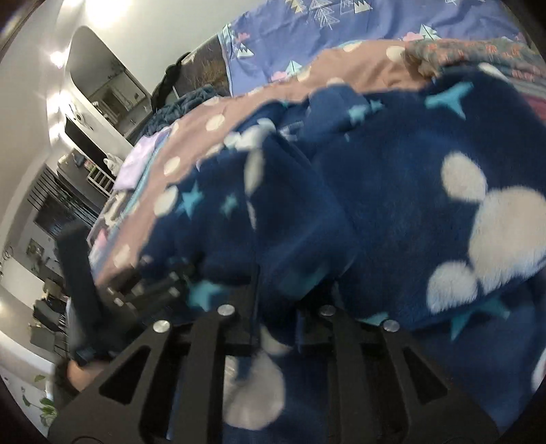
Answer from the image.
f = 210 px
Let me check the distance from the surface at [327, 130] to the surface at [153, 129]. Give it in inches. Round it.
=> Around 43 inches
Let me check the distance from the surface at [128, 231] to the surface at [184, 65]. Give it in inches. Round it.
=> Around 43 inches
Let me check the distance from the surface at [143, 68] to the surface at [149, 138]. Give it in inches. Round it.
=> Around 40 inches
Find the depth of the surface at [184, 65]. Give it in inches. Round it.
=> Around 38 inches
For the surface at [327, 130] and the surface at [341, 324], whose distance to the camera is larger?
=> The surface at [327, 130]
How far from the camera would you say the surface at [143, 68] is? Give it in inches. Round it.
=> Around 45 inches
What's the camera's distance to the surface at [153, 129]? Give it in inches. Round it.
=> Around 36 inches
